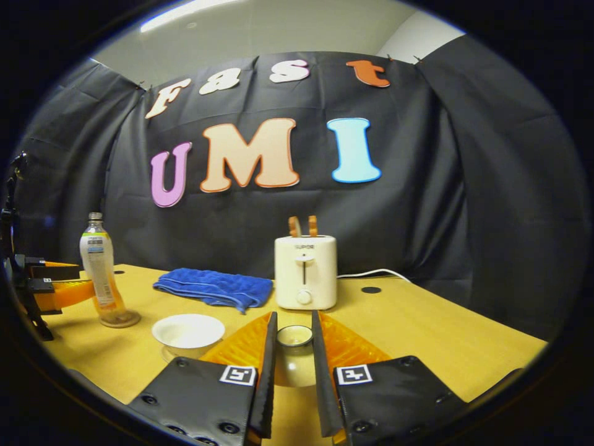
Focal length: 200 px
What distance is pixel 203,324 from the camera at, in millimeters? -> 202mm.
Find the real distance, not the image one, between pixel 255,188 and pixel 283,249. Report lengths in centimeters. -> 38.7cm.
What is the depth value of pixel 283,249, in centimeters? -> 39.6cm.
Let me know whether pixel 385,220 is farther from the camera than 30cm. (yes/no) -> Yes.
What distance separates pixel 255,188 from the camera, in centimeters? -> 70.0cm.
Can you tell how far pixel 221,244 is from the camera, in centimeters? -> 71.1cm.
